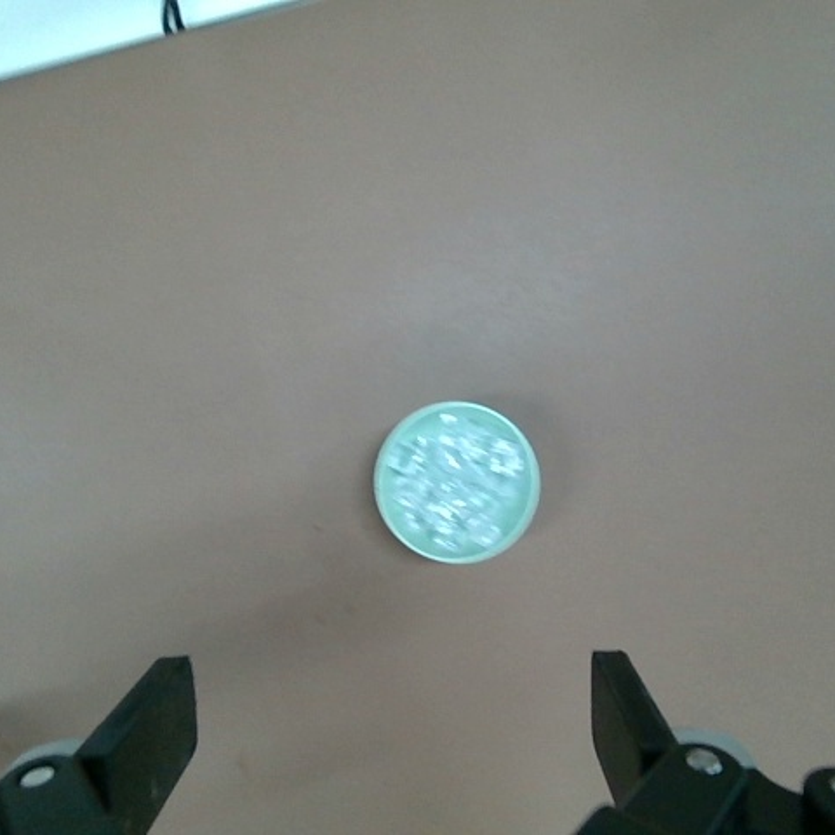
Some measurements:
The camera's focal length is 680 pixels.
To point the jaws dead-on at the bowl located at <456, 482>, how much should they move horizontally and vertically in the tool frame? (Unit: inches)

right by 1.2, down by 1.6

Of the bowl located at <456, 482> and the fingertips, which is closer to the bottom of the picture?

the fingertips

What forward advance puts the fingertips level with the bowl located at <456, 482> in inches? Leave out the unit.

16.2

